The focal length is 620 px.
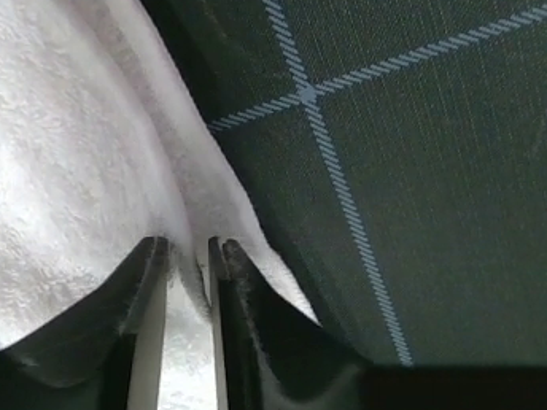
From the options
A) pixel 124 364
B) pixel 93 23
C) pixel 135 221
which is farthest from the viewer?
pixel 135 221

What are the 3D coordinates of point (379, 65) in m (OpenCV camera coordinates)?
(0.022, -0.030, 0.134)

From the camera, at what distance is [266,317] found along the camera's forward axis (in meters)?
0.097

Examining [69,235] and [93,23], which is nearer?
[93,23]

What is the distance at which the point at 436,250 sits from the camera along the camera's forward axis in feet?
0.530

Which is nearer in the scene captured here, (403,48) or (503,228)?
(403,48)

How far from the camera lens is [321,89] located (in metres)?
0.137

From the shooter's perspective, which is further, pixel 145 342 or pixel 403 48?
pixel 403 48

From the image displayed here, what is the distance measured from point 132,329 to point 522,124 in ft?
0.323

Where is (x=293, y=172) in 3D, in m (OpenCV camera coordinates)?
(0.004, -0.008, 0.149)

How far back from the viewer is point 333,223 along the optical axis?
15.8 cm

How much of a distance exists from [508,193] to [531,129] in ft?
0.055

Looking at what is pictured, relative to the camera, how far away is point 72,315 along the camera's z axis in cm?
9.2

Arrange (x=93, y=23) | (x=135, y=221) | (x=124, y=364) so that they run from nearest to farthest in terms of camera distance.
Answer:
(x=124, y=364)
(x=93, y=23)
(x=135, y=221)

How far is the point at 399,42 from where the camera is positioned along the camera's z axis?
0.131 metres

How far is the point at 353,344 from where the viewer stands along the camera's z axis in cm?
18.1

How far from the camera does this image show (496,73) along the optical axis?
0.444 feet

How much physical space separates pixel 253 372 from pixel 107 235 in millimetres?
83

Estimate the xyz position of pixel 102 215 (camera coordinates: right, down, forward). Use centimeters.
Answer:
(-4.0, 0.2, 14.3)

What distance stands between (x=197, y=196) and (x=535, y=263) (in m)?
0.086

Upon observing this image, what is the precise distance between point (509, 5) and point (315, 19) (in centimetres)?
3.8

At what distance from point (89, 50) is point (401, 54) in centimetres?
6.5

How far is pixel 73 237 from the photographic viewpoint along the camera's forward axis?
0.479 ft
